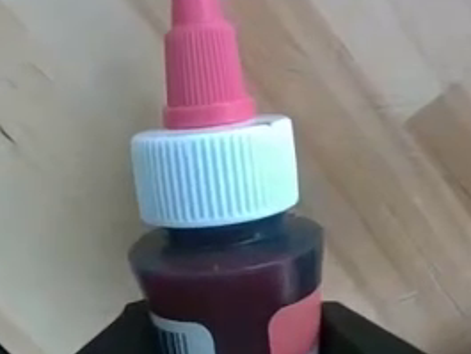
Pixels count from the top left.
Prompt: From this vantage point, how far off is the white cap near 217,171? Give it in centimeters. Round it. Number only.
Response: 9

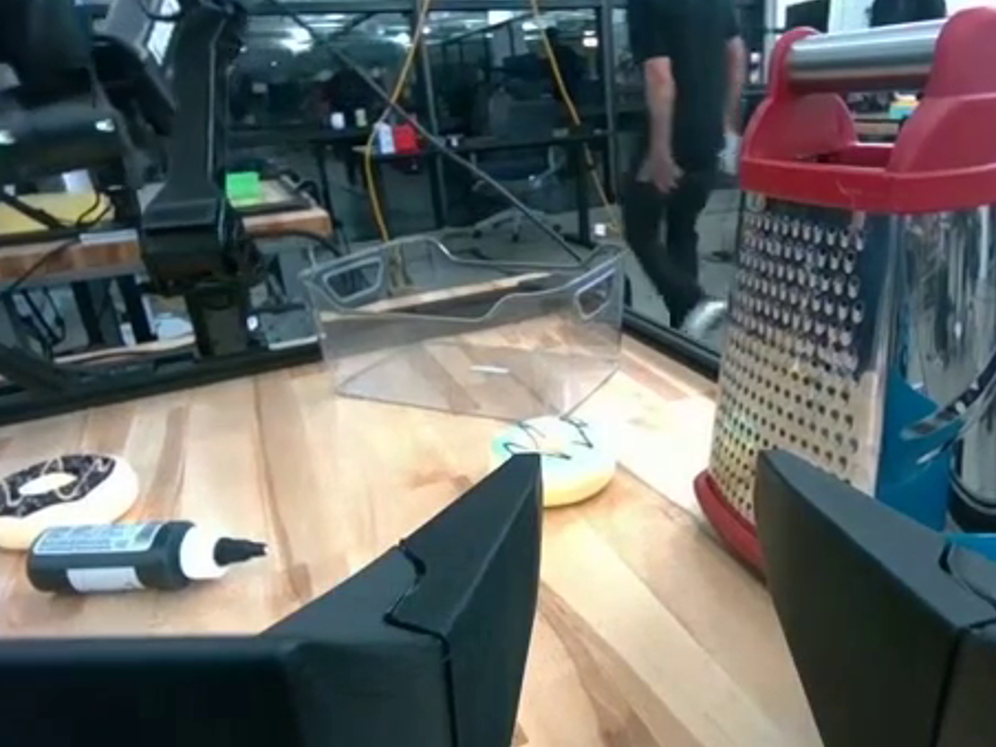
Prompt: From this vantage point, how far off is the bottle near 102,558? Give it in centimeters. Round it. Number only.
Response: 37

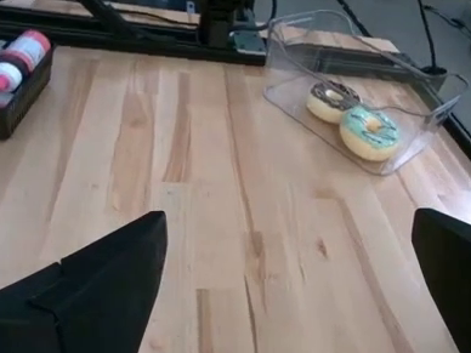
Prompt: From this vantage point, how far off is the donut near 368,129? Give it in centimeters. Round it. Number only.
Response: 52

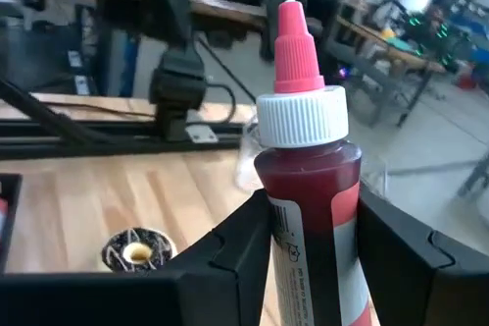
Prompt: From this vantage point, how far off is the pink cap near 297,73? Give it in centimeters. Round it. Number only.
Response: 9

